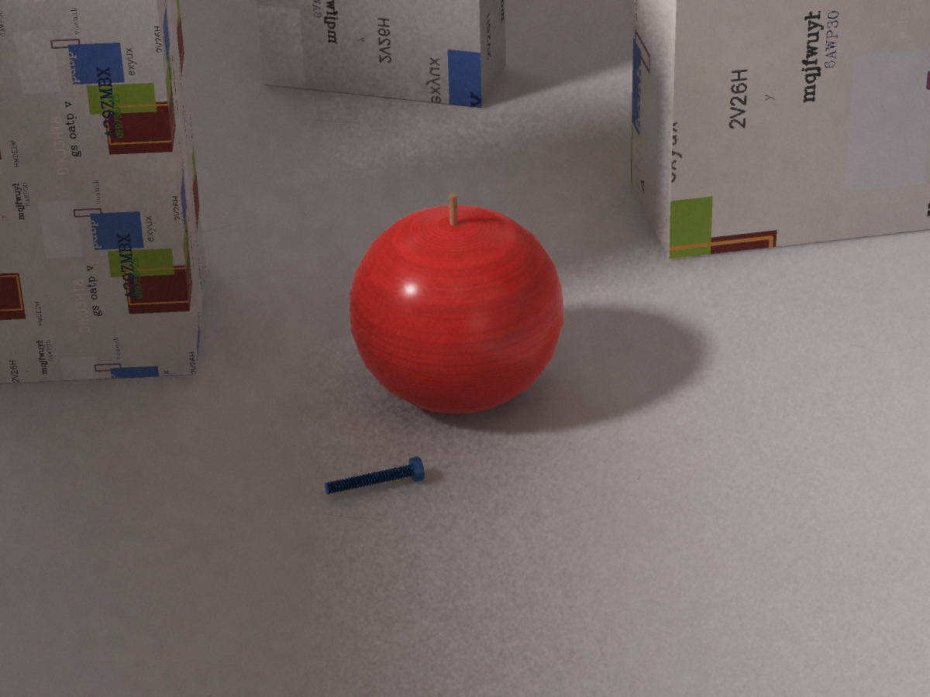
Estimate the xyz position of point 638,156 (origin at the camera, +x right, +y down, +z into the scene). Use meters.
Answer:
(0.064, -0.071, 0.852)

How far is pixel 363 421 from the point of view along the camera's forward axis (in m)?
0.75

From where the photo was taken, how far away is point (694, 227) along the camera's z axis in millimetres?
818

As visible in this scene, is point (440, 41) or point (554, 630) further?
point (440, 41)

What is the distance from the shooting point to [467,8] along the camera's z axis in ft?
2.96

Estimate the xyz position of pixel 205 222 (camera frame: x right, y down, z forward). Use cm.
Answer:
(-9.6, -4.6, 85.5)

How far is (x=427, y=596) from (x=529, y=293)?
0.344 feet

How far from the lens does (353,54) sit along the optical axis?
92.7 centimetres

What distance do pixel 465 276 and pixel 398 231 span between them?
0.03m

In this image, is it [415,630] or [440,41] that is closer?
[415,630]

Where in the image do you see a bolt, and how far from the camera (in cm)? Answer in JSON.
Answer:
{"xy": [379, 477], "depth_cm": 71.3}

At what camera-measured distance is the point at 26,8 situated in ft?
2.28

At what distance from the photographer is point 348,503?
71.0 centimetres

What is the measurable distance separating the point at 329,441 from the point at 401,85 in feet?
0.77

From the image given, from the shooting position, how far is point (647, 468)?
2.366 ft

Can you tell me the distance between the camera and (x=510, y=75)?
3.113 ft

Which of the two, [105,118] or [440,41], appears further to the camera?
[440,41]

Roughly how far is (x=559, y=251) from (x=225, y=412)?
14.8cm
